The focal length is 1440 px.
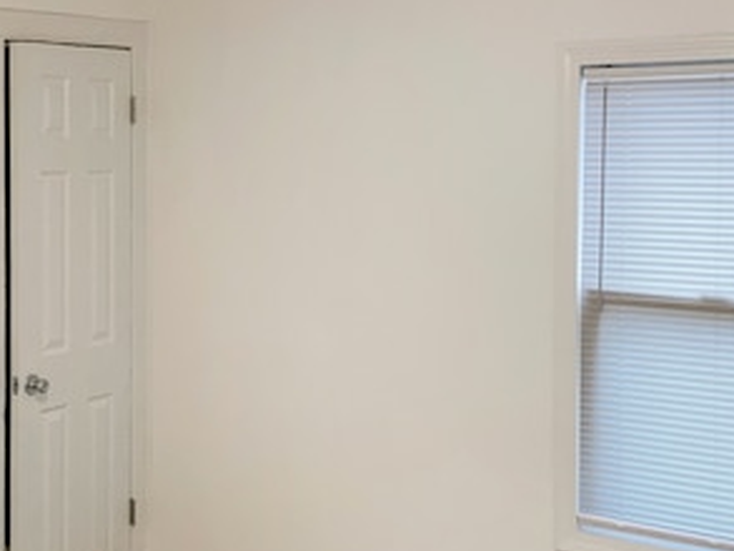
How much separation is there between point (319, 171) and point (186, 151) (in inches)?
23.4

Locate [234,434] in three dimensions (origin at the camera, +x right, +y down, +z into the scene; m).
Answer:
(-0.48, 0.58, 5.17)

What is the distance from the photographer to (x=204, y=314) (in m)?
5.23

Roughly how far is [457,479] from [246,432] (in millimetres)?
877

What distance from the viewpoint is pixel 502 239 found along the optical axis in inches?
178

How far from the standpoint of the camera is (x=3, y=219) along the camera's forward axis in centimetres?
472

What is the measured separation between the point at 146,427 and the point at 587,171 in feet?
6.51

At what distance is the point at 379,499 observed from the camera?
482cm

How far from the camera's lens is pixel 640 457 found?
433 cm

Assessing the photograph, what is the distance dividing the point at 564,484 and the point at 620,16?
1.39 metres

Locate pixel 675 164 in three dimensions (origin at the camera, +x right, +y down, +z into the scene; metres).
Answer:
(0.87, -0.31, 4.24)

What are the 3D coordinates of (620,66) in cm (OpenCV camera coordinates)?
(72, -60, 430)

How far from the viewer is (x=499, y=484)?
456 centimetres

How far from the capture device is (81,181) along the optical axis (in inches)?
197

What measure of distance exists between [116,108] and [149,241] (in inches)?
20.1

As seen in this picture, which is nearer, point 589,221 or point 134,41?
point 589,221

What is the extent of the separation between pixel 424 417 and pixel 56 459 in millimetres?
1315

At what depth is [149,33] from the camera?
17.3ft

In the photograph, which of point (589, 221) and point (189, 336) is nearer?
point (589, 221)

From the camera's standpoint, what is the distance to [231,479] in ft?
17.0
